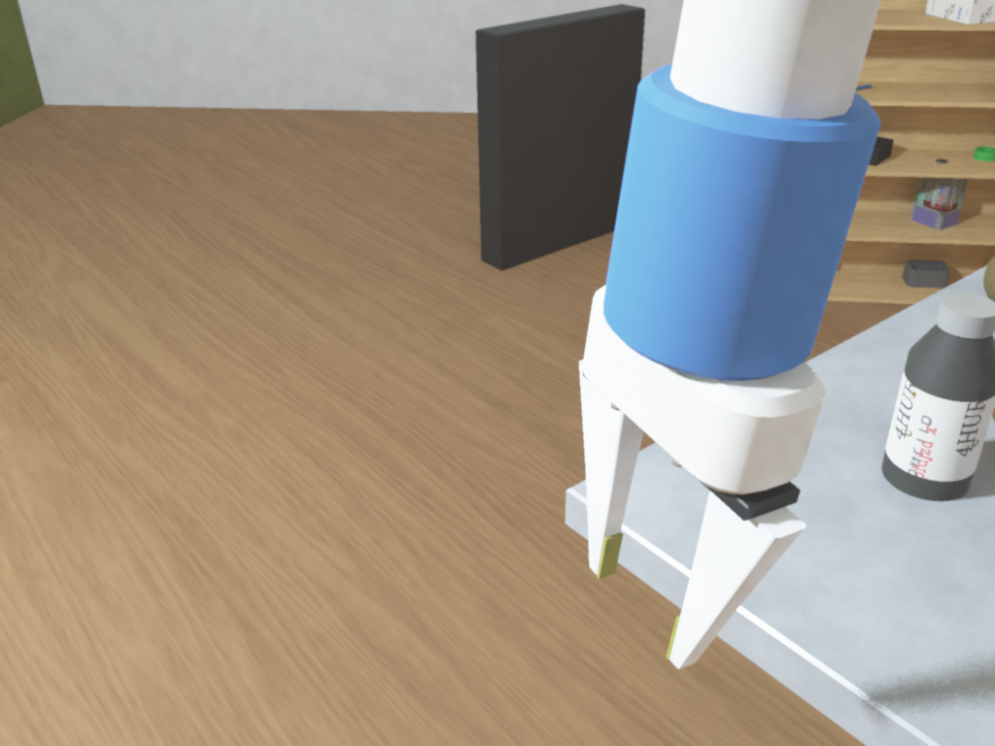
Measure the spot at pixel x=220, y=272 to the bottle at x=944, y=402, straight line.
roughly 211 centimetres
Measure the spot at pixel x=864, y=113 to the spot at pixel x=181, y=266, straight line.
roughly 237 centimetres
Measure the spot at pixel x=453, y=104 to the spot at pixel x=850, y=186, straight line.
roughly 349 centimetres
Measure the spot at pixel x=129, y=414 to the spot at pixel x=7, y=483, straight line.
roughly 26 centimetres
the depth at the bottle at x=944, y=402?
roughly 54 centimetres
